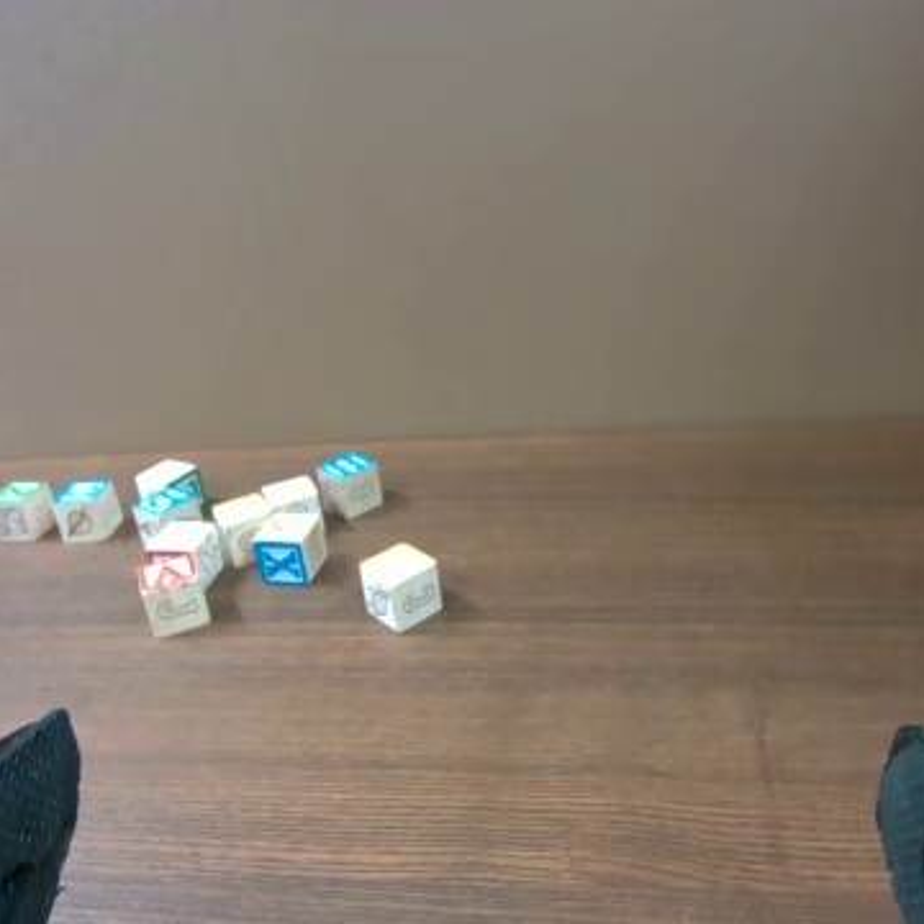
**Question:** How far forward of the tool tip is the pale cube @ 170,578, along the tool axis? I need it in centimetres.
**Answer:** Around 29.8 centimetres to go.

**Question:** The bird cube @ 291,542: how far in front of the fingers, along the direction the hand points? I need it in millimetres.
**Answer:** That'd be 330 millimetres.

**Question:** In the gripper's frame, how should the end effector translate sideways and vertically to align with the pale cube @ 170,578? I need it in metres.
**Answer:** To line the gripper up with the pale cube @ 170,578 in its own frame, it should move 0.164 metres left and 0.167 metres down.

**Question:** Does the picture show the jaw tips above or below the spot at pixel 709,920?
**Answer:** In the picture, the jaw tips are above the spot at pixel 709,920.

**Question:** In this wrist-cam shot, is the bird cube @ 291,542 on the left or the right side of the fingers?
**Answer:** The bird cube @ 291,542? left.

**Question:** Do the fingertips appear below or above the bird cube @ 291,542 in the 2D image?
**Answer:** The fingertips appear below the bird cube @ 291,542 in the 2D image.

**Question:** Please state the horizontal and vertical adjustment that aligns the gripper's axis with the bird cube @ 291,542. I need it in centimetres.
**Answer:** Move the gripper 10.7 centimetres left and 16.4 centimetres down.

